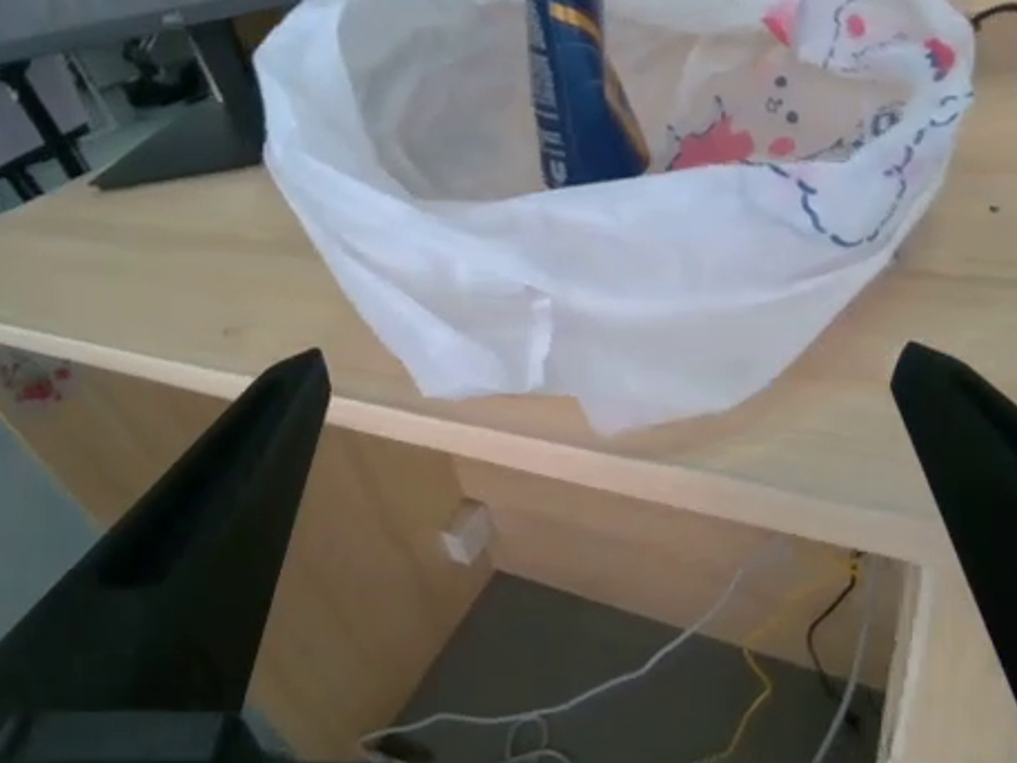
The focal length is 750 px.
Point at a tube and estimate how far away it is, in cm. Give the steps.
Position in the image: (575, 92)
Edges: (530, 96), (620, 82)
Size in the image = √((620 - 530)² + (96 - 82)²) = 91 px
Real size ≈ 4.2 cm
Distance = focal length × real size / size in the image = 750 × 4.2 / 91 = 34.6 cm
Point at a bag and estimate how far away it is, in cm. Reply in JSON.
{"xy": [590, 245], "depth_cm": 26.4}
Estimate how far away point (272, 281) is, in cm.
43.4
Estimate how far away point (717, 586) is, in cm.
109.7
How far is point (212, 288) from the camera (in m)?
0.445
